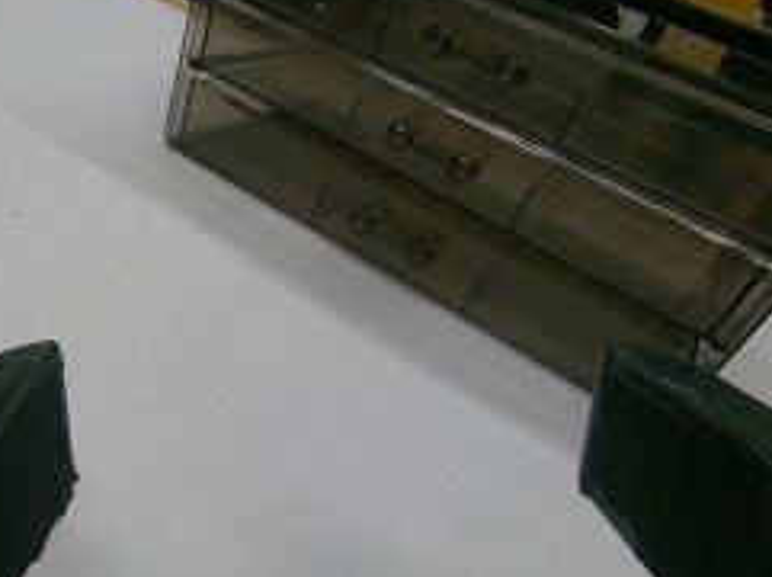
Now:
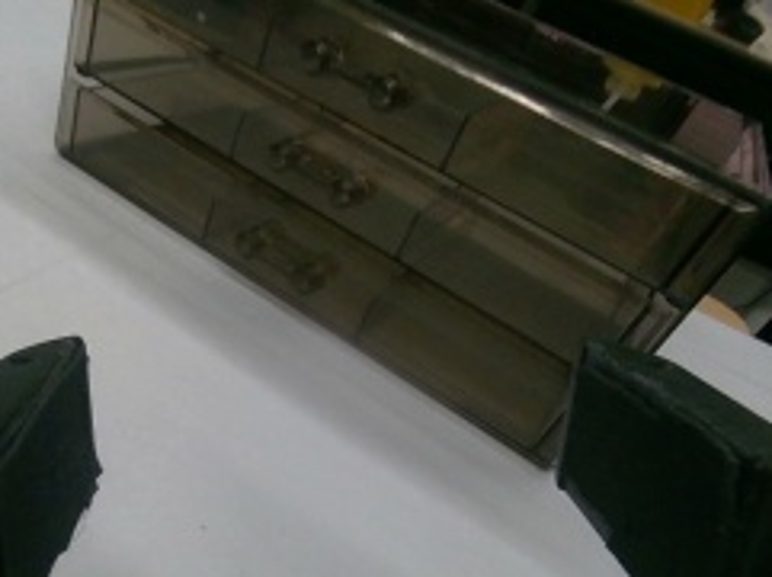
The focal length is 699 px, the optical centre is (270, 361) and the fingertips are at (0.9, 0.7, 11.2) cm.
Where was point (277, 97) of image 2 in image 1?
[393, 81]
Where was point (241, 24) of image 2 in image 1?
[360, 12]
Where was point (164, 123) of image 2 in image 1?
[277, 110]
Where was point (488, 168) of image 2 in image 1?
[605, 138]
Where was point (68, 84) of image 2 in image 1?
[181, 78]
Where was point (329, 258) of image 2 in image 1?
[438, 234]
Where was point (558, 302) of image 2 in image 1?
[673, 268]
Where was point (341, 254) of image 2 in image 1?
[449, 230]
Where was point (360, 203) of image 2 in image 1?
[475, 177]
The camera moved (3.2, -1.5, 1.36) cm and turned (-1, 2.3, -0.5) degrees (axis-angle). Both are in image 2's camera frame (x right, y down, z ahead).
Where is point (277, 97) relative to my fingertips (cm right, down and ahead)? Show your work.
Same point in image 1: (393, 81)
Lens distortion: small
Corrected for the turn = (393, 81) rotated by (1, -2.3, 0.5) degrees = (368, 70)
Shift in x = 368 − 277 = 91 px
Pixels from centre = 368 − 270 = 98 px
Depth = (focal length × move right − pixels from centre × move ahead) ÷ shift = (699 × 3.2 − 98 × 1.36) ÷ 91 = (2236.8 − 133.28) ÷ 91 = 2103.52 ÷ 91 = 23.1 cm
Right of the camera = (x − centre x) × depth ÷ focal length = (277 − 270) × 23.1 ÷ 699 = 0.2 cm
Down from the camera = (y − centre y) × depth ÷ focal length = (97 − 361) × 23.1 ÷ 699 = -8.7 cm
Offset = (right, down, depth) − fingertips = (0.2, -8.7, 23.1) − (0.9, 0.7, 11.2) = (-0.7, -9.4, 11.9) cm
Between the fingers? no
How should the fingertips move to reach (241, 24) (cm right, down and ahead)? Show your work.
Same point in image 1: (360, 12)
Lens distortion: small
Corrected for the turn = (360, 12) rotated by (1, -2.3, 0.5) degrees = (335, -1)
Shift in x = 335 − 241 = 94 px
Pixels from centre = 335 − 270 = 65 px
Depth = (focal length × move right − pixels from centre × move ahead) ÷ shift = (699 × 3.2 − 65 × 1.36) ÷ 94 = (2236.8 − 88.4) ÷ 94 = 2148.4 ÷ 94 = 22.9 cm
Right of the camera = (x − centre x) × depth ÷ focal length = (241 − 270) × 22.9 ÷ 699 = -1.0 cm
Down from the camera = (y − centre y) × depth ÷ focal length = (24 − 361) × 22.9 ÷ 699 = -11.0 cm
Offset = (right, down, depth) − fingertips = (-1.0, -11.0, 22.9) − (0.9, 0.7, 11.2) = (-1.9, -11.7, 11.7) cm
Between the fingers? no
